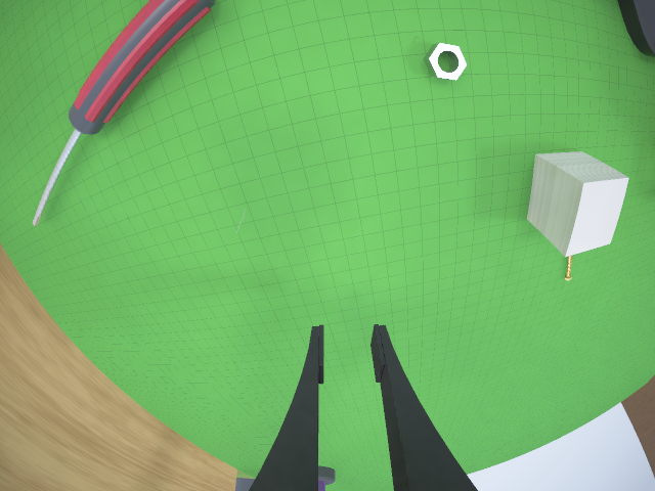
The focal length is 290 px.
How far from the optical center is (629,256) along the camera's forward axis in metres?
0.14

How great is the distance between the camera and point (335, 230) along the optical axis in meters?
0.13

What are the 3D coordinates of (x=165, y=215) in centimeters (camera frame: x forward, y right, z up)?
(11.9, -7.4, 1.4)

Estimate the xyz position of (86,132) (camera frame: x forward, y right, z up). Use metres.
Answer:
(0.080, -0.094, 0.044)

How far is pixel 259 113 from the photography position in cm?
9.8

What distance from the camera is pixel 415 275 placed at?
14.2 cm

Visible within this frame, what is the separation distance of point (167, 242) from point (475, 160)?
0.14 m

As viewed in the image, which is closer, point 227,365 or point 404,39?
point 404,39

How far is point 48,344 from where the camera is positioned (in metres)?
0.28

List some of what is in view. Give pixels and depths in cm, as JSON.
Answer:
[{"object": "block", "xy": [575, 201], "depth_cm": 8.5}, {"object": "bolt", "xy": [568, 268], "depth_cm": 14.2}, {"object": "screwdriver", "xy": [125, 70], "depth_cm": 6.9}, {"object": "nut", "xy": [453, 56], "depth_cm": 8.3}]

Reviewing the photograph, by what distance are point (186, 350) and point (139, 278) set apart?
6.4 cm

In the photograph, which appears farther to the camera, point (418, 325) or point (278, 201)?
point (418, 325)

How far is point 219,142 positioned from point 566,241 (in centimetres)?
14.8

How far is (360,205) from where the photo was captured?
0.12 metres

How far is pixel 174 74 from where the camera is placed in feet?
0.28

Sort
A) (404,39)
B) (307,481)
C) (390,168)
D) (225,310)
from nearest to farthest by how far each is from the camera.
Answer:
1. (307,481)
2. (404,39)
3. (390,168)
4. (225,310)

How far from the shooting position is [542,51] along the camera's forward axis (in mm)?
80

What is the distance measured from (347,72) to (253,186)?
0.06m
